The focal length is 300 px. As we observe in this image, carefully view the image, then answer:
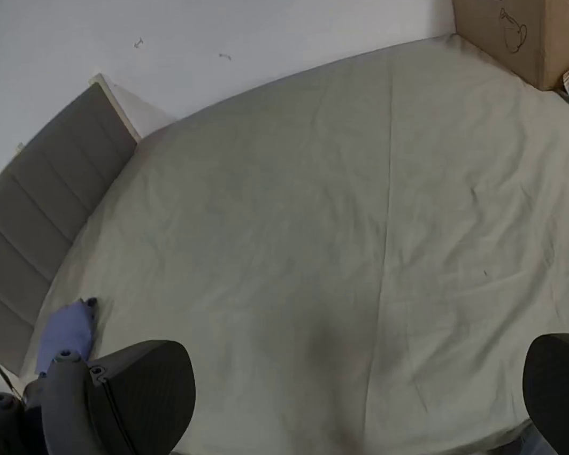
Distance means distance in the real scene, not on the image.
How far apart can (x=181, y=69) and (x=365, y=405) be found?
1300 millimetres

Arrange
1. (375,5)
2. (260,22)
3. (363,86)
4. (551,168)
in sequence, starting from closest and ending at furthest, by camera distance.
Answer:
(551,168) → (363,86) → (375,5) → (260,22)

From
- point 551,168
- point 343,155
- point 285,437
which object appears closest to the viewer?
point 285,437

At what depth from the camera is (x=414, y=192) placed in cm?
46.0

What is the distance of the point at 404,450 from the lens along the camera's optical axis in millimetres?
248

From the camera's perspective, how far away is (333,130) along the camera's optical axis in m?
0.679

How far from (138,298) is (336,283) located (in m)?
0.408

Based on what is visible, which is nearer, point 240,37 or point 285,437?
point 285,437

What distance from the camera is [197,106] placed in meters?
1.257

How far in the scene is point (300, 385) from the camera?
0.346 m

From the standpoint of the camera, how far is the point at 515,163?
0.398m

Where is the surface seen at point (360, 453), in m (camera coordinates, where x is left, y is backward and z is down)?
(-0.063, -0.266, 0.246)

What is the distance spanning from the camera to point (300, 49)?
1038mm

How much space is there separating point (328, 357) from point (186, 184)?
2.005 ft

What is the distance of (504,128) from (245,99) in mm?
912

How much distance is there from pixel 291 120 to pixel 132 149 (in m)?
0.896

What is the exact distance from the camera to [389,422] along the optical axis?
274 millimetres

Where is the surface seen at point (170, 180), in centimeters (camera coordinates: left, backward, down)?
(33.8, -86.1, -12.6)

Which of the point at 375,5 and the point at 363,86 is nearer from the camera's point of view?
the point at 363,86

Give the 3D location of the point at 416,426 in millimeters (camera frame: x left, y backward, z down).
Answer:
(-122, -258, 216)

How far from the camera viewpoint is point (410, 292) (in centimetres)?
35.9

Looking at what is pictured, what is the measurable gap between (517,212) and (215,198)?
0.602m

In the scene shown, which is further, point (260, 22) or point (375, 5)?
point (260, 22)
